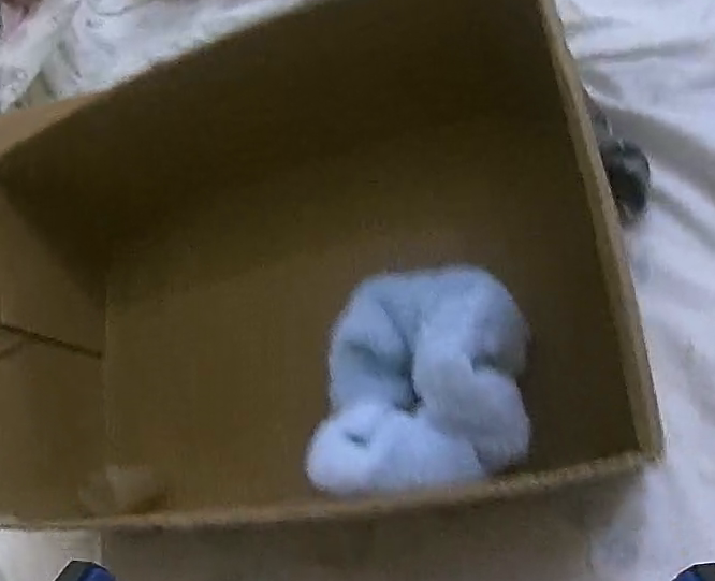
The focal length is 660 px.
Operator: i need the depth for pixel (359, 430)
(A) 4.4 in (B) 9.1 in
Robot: (B) 9.1 in
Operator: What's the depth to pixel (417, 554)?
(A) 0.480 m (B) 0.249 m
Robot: (B) 0.249 m
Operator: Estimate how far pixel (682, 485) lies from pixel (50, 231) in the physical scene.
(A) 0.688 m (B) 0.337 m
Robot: (B) 0.337 m
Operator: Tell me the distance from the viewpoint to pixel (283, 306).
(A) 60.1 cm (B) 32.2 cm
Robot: (B) 32.2 cm
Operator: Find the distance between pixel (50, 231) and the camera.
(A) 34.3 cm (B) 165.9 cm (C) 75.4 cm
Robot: (A) 34.3 cm
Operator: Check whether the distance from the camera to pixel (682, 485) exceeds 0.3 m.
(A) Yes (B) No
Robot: (B) No
